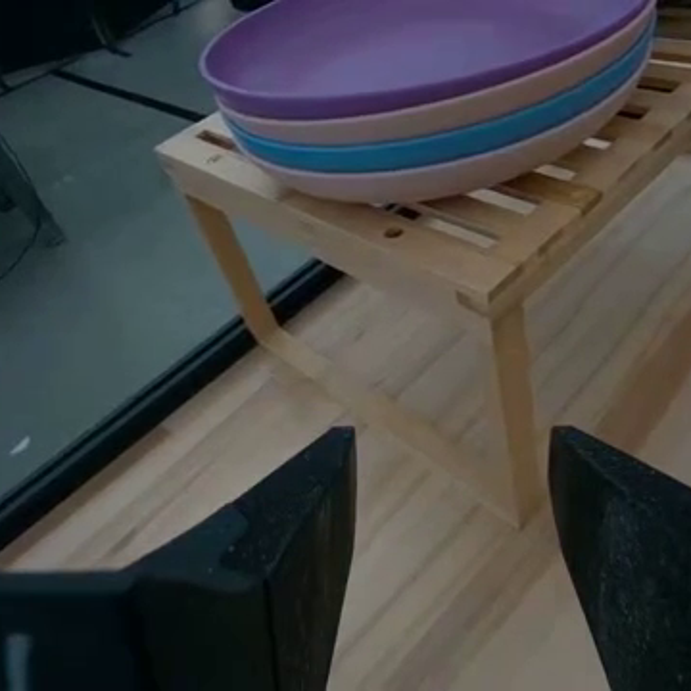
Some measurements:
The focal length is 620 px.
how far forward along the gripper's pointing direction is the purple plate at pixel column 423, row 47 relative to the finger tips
roughly 261 mm
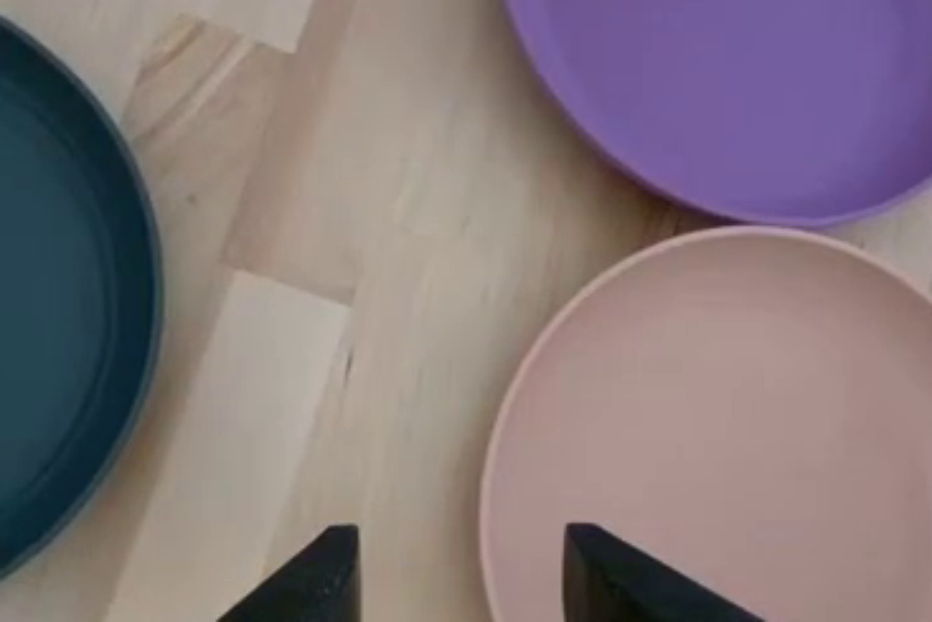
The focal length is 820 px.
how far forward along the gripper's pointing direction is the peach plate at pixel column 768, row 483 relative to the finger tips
roughly 167 mm
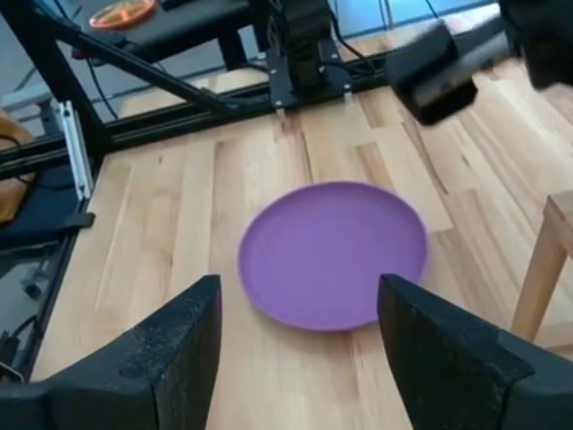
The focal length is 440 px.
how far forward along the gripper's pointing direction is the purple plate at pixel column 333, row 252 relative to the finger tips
roughly 337 mm
